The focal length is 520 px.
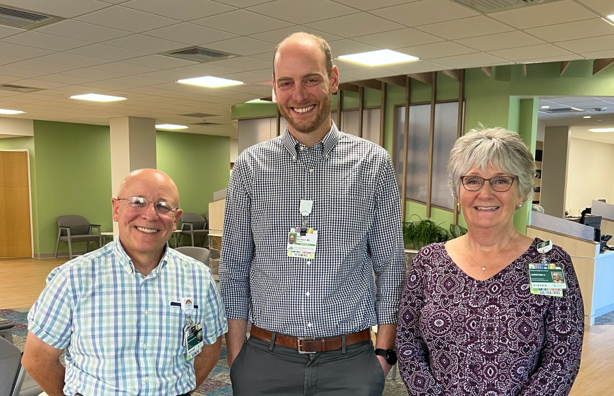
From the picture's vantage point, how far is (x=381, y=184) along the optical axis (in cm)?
200

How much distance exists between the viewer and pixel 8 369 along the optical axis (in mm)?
2379

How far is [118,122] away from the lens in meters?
12.3

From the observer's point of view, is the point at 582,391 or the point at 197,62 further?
the point at 197,62

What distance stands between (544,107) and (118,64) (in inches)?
301

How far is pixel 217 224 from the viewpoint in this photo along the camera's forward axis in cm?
987

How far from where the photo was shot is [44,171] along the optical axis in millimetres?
13086

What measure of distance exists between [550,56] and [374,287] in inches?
198

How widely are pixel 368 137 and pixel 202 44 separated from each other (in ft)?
15.1

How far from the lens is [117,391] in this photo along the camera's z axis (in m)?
1.81

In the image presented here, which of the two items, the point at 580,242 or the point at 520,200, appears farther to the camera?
the point at 580,242

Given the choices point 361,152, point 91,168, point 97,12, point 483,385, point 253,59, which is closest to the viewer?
point 483,385

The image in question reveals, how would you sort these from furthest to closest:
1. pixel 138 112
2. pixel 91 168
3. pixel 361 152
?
pixel 91 168, pixel 138 112, pixel 361 152

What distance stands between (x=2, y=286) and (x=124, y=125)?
4.48m

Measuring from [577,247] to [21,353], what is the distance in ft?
22.5

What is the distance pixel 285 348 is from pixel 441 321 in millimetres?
556

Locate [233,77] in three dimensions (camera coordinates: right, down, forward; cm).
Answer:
(-105, -173, 751)

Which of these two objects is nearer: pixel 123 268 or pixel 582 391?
pixel 123 268

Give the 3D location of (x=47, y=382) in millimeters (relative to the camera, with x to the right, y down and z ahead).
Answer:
(-932, 664, 1886)

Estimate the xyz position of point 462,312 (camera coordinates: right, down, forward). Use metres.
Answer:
(0.51, 0.37, 1.71)

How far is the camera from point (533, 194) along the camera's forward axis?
1.94 metres

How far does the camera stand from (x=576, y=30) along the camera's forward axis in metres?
4.97

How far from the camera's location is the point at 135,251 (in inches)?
75.0
